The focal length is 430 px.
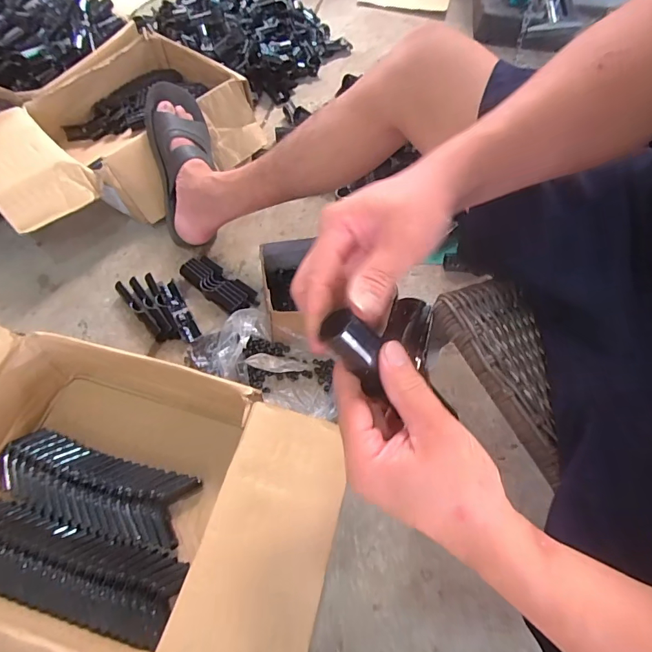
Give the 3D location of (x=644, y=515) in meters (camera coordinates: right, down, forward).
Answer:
(0.244, 0.145, 0.326)

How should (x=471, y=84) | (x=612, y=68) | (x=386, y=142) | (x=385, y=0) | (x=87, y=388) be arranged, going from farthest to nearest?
(x=385, y=0), (x=87, y=388), (x=386, y=142), (x=471, y=84), (x=612, y=68)

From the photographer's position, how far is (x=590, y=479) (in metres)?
0.36

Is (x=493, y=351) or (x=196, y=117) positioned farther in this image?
(x=196, y=117)

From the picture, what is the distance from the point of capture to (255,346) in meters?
0.69

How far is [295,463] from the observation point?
18.53 inches

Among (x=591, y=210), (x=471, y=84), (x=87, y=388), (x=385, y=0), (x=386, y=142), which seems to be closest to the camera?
(x=591, y=210)

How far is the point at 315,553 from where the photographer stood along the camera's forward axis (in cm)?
43.1

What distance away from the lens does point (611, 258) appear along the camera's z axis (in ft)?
1.34

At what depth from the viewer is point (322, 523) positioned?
44.6 centimetres

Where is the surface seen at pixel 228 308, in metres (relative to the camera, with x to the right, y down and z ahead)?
(-0.163, -0.029, 0.713)

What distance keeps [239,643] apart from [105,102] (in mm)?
1013

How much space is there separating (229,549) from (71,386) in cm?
39.1

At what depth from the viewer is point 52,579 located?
1.660 ft

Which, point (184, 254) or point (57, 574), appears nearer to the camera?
point (57, 574)

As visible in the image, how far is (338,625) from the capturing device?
19.88 inches

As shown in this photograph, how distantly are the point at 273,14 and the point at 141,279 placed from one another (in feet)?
2.73

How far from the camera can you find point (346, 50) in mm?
1125

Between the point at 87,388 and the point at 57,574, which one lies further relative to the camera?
the point at 87,388

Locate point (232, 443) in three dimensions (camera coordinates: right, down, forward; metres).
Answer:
(-0.131, 0.165, 0.600)

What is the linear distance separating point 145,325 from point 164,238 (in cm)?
20.0

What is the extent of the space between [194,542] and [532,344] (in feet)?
1.60

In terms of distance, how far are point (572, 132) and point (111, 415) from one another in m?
0.65
